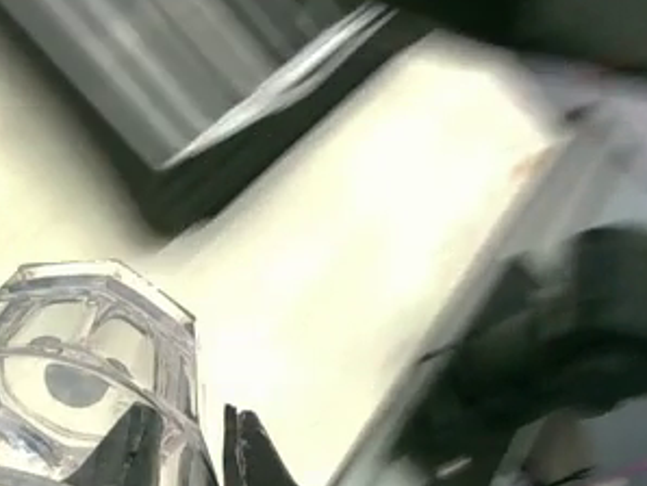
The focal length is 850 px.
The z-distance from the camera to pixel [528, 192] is 0.675 m.
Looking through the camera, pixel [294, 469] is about 0.457 m away.
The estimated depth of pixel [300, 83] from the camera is 0.442 m.
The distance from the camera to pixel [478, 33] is 0.289 m.
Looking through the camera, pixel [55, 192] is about 0.439 m away.
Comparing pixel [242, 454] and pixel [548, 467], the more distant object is pixel [548, 467].
